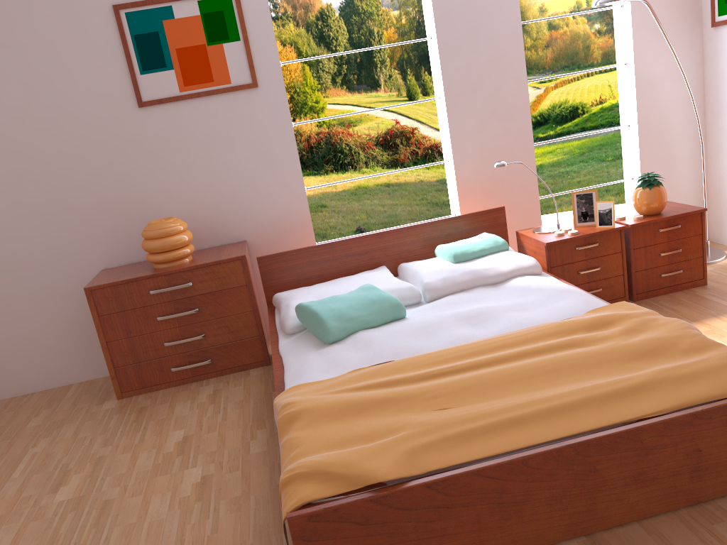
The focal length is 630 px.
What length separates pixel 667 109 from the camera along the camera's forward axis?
389 cm

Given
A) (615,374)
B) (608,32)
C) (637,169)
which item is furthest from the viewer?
(608,32)

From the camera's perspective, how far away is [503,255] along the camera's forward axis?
3.19 metres

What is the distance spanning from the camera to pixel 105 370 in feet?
12.0

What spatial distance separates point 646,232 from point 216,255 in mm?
2260

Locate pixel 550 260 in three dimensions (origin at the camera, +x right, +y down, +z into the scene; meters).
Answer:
(0.96, -0.06, 3.22)

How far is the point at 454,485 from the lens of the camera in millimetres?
1648

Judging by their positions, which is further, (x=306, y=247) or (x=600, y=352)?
(x=306, y=247)

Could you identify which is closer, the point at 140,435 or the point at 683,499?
the point at 683,499

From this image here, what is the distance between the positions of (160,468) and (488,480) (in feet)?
4.79

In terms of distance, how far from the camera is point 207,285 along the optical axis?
3.24 meters

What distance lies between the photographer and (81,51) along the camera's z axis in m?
3.26

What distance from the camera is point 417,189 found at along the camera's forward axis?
5.86 metres

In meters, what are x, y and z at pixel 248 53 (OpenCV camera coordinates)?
(-0.62, -1.18, 3.39)

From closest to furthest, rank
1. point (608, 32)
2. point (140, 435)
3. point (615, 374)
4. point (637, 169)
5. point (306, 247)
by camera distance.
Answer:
point (615, 374) → point (140, 435) → point (306, 247) → point (637, 169) → point (608, 32)

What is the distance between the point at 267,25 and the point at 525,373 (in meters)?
2.38

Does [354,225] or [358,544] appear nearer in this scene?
[358,544]

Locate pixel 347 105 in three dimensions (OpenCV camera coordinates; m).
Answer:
(-0.14, -1.49, 5.60)

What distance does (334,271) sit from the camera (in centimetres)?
350

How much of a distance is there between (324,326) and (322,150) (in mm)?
3277

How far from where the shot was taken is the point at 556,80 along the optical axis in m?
5.58

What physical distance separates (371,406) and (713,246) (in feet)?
10.0

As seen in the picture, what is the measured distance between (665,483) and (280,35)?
4.69 meters
